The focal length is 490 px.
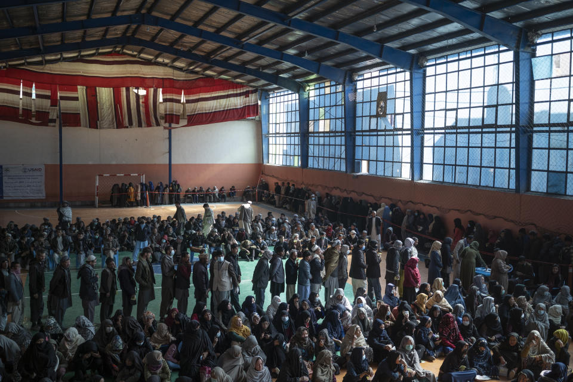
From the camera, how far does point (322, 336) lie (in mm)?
7957

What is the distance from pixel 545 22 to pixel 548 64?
3.72ft

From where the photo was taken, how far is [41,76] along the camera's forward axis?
26.6 m

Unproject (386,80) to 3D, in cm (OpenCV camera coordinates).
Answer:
(419, -461, 2045)

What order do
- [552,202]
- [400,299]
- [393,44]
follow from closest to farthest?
[400,299]
[552,202]
[393,44]

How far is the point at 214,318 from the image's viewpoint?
8734 mm

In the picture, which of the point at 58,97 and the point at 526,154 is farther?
the point at 58,97

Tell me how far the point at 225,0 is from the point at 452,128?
8.86m

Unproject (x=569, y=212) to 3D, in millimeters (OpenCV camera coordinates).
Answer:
(7571, 566, 13055)

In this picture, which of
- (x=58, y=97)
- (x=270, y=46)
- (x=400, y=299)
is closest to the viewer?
(x=400, y=299)

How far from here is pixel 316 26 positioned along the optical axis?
17219 millimetres

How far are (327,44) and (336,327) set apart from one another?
45.2 feet

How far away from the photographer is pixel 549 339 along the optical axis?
901 cm

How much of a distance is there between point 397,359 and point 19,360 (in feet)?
17.8

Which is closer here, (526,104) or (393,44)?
(526,104)

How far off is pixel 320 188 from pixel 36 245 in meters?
15.2

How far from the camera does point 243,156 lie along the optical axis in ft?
107

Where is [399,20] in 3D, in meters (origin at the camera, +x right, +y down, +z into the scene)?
(3.60, -5.45, 15.62)

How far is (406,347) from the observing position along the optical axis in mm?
7715

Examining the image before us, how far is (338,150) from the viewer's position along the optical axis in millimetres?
24469

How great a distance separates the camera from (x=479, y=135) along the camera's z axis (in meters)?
16.2

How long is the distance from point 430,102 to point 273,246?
788cm

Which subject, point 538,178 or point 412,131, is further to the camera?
point 412,131
